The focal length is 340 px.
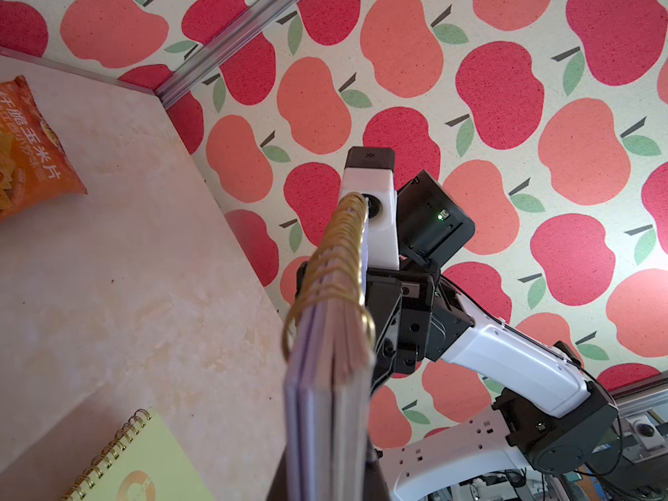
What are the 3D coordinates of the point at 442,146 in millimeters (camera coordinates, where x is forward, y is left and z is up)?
(705, -216, 196)

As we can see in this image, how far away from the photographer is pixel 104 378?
348mm

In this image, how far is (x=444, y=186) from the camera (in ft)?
2.370

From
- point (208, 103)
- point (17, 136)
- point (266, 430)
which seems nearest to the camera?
point (17, 136)

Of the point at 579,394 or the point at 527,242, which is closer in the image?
the point at 579,394

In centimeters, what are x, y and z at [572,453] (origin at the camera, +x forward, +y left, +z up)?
(42.6, -28.5, -22.8)

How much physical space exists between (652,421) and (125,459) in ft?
3.248

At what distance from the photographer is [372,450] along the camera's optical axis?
82 mm

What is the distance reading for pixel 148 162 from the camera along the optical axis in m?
0.572

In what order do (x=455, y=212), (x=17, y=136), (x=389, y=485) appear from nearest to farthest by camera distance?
1. (x=455, y=212)
2. (x=17, y=136)
3. (x=389, y=485)

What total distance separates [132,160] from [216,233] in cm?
19.4

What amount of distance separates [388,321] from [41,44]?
607mm

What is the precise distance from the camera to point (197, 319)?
1.691 ft

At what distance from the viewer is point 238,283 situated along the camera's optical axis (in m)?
0.665

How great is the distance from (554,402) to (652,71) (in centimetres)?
58.9

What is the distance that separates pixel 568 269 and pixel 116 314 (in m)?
0.803

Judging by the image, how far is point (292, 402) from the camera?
0.055 m

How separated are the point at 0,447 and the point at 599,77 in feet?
3.069

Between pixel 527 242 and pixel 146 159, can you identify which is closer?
pixel 146 159

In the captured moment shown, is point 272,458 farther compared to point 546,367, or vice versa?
point 272,458

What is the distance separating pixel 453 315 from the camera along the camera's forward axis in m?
0.323

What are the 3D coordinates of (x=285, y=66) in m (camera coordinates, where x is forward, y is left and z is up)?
(0.719, 0.105, 0.361)

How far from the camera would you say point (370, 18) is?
0.677 m
